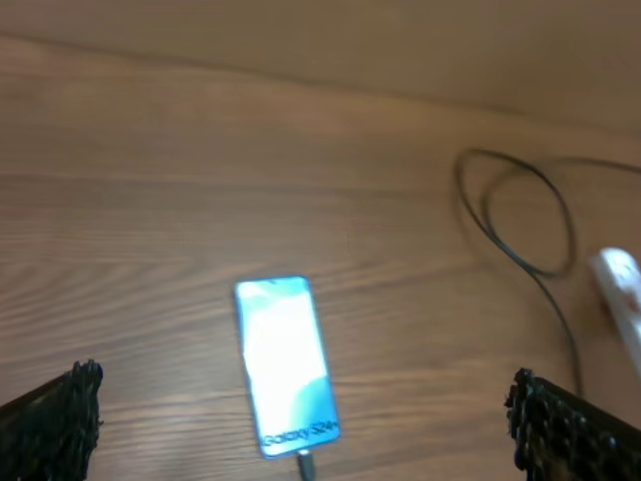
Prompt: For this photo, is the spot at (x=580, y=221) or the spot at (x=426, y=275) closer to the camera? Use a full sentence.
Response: Checking the spot at (x=580, y=221) against the spot at (x=426, y=275), the one with less depth is the spot at (x=426, y=275).

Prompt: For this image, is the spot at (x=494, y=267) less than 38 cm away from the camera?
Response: no

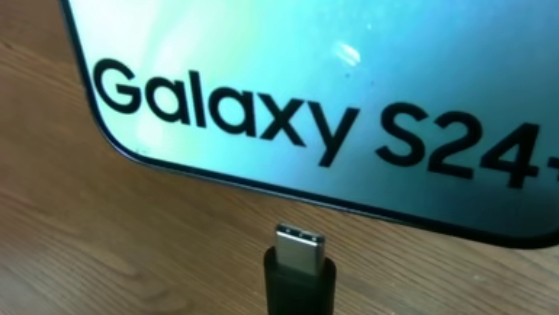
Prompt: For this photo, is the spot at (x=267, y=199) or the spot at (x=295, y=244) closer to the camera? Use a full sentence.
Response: Checking the spot at (x=267, y=199) against the spot at (x=295, y=244), the one with less depth is the spot at (x=295, y=244).

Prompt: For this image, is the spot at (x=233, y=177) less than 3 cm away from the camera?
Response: no

